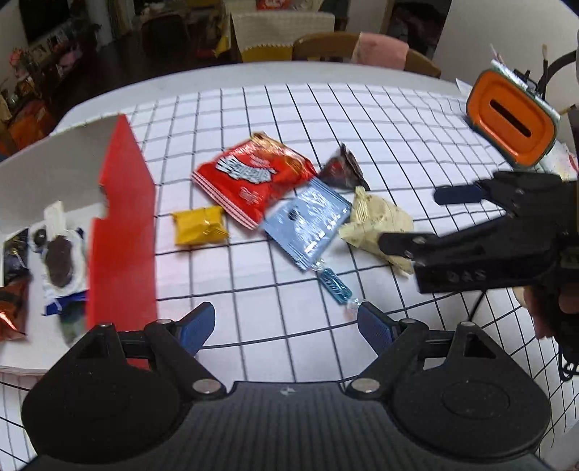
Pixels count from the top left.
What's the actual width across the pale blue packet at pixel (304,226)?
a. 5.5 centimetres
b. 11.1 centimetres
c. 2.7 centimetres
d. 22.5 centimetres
a. 5.5 centimetres
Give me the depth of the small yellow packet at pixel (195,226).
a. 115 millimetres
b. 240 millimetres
b. 240 millimetres
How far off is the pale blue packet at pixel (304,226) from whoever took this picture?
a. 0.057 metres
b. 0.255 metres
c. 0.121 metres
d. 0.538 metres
b. 0.255 metres
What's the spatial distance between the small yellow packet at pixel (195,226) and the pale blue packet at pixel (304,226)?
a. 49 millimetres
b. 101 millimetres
b. 101 millimetres
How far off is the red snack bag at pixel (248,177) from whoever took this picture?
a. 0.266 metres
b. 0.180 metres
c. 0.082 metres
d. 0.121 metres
a. 0.266 metres
